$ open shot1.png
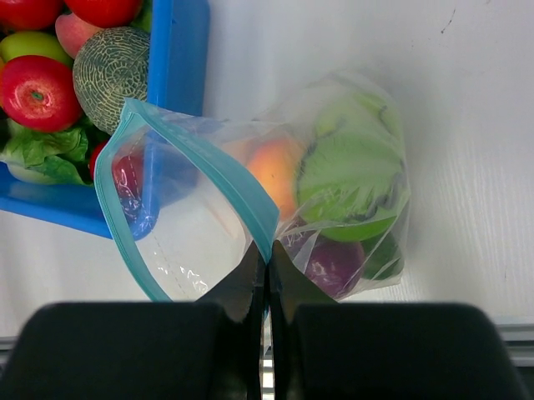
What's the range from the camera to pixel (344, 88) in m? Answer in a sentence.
The camera is 0.343 meters from pixel (344, 88).

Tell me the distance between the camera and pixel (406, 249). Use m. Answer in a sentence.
It's 0.354 meters away.

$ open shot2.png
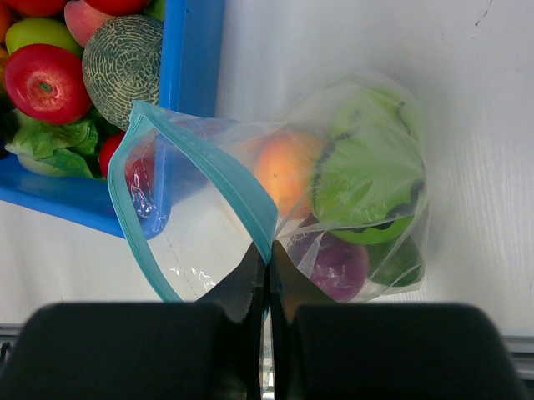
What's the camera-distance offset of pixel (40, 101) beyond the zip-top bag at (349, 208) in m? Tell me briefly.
Roughly 0.047 meters.

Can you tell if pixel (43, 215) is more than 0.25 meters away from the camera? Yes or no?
yes

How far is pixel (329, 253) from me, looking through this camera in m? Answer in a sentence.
It's 0.274 meters away.

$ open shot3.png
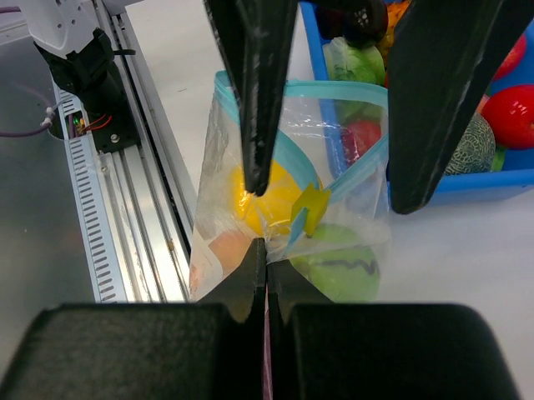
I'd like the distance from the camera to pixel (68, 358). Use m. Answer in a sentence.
The depth is 0.031 meters.

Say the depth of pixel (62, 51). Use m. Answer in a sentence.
It's 0.407 meters away.

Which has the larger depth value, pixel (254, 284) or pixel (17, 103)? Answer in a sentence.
The more distant is pixel (17, 103).

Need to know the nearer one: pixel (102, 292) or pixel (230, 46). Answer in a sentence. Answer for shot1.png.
It's pixel (230, 46).

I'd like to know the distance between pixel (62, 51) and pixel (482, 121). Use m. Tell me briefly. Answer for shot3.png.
Around 0.518 meters, point to point.

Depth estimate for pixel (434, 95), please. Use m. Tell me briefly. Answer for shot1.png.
Estimated at 0.328 meters.

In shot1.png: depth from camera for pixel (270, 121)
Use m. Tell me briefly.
0.365 meters, roughly.

